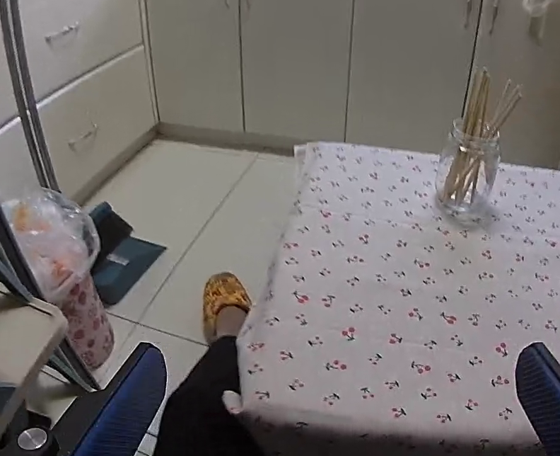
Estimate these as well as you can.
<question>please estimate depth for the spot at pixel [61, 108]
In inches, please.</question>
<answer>45.0 in or so.</answer>
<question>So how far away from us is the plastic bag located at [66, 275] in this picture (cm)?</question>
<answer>Roughly 74.4 cm.</answer>
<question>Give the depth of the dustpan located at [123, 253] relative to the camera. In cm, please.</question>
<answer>Around 109.0 cm.</answer>
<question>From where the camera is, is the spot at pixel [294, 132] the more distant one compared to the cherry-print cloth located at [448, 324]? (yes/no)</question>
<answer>Yes.</answer>
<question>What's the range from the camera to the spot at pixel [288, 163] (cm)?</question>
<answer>Roughly 153.4 cm from the viewpoint.</answer>
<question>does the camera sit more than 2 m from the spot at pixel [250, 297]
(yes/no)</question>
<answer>No.</answer>
